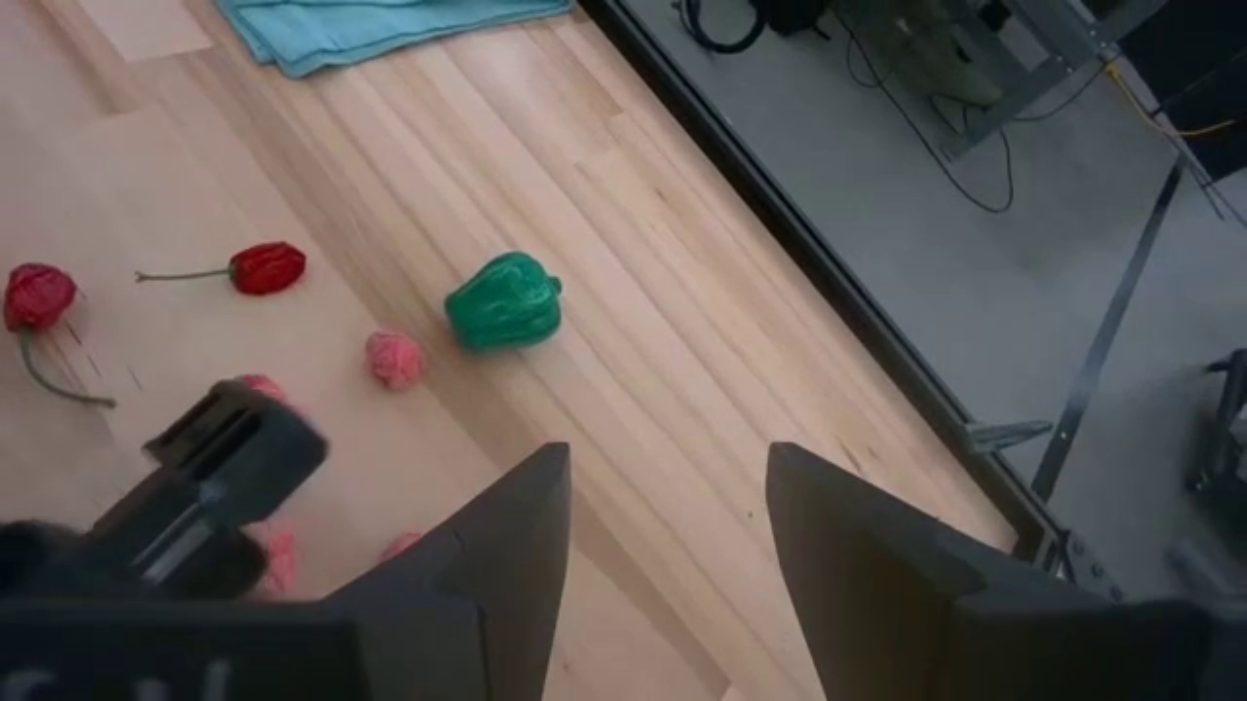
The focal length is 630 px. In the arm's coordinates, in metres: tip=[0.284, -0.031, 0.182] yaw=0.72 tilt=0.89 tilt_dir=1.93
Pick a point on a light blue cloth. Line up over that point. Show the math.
Light blue cloth: pixel (304, 36)
Where the gripper would land: (455, 581)
Gap right in the picture ≈ -0.119 m
Gap up in the picture ≈ 0.275 m
Picture right, in the arm's axes = (cos(yaw), sin(yaw)) = (cos(0.72), sin(0.72)) = (0.752, 0.659)
Picture up, in the arm's axes = (-sin(yaw), cos(yaw)) = (-0.659, 0.752)
Move = gap right * picture right + gap up * picture up = -0.119 * (0.752, 0.659) + 0.275 * (-0.659, 0.752) = (-0.271, 0.128) m
Target = tip + move = (0.284, -0.031) + (-0.271, 0.128) = (0.013, 0.097) m
Distance to move = sqrt((-0.271)^2 + 0.128^2) = 0.300 m
Lined up to begin with (within 0.02 m)? 0.300 >= 0.02, so no
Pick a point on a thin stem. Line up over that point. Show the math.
Thin stem: pixel (49, 386)
Where the gripper would land: (455, 581)
Gap right in the picture ≈ -0.163 m
Gap up in the picture ≈ 0.061 m
Picture right, in the arm's axes = (cos(yaw), sin(yaw)) = (cos(0.72), sin(0.72)) = (0.752, 0.659)
Picture up, in the arm's axes = (-sin(yaw), cos(yaw)) = (-0.659, 0.752)
Move = gap right * picture right + gap up * picture up = -0.163 * (0.752, 0.659) + 0.061 * (-0.659, 0.752) = (-0.163, -0.062) m
Target = tip + move = (0.284, -0.031) + (-0.163, -0.062) = (0.121, -0.093) m
Distance to move = sqrt((-0.163)^2 + (-0.062)^2) = 0.174 m
Lined up to begin with (within 0.02 m)? 0.174 >= 0.02, so no
